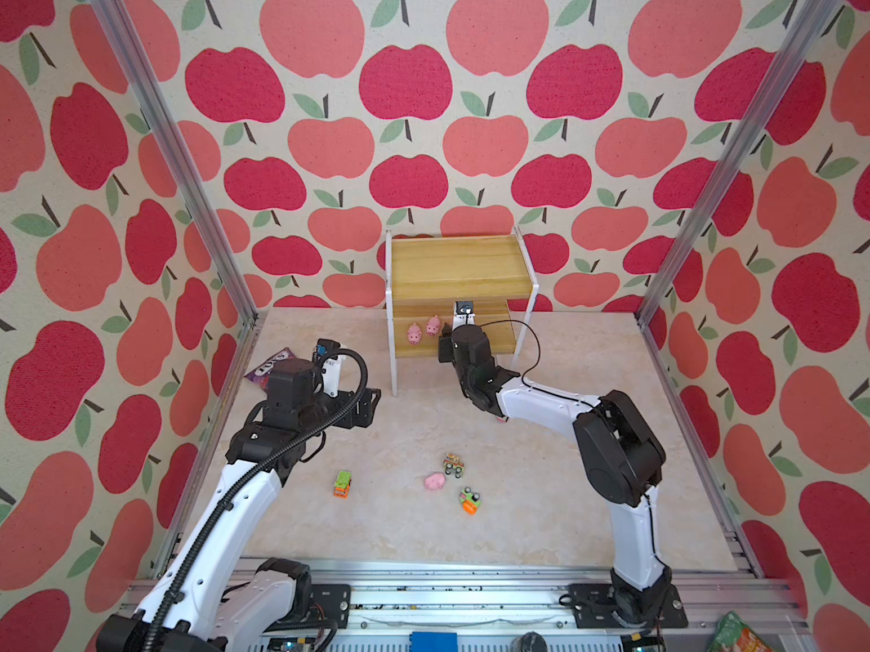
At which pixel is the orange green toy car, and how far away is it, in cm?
(342, 486), 87.8 cm
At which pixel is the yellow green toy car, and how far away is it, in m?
(453, 464), 0.903 m
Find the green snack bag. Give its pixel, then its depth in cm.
(737, 649), 70.0 cm
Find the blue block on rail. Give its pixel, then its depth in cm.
(420, 643), 70.3 cm
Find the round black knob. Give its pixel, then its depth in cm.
(530, 648), 62.8 cm
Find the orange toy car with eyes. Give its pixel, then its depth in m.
(470, 500), 0.860 m
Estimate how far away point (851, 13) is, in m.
0.66
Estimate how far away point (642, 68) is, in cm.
80.6
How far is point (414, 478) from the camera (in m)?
0.92
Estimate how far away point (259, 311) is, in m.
1.26
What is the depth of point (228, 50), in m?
0.77
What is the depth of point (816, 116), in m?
0.72
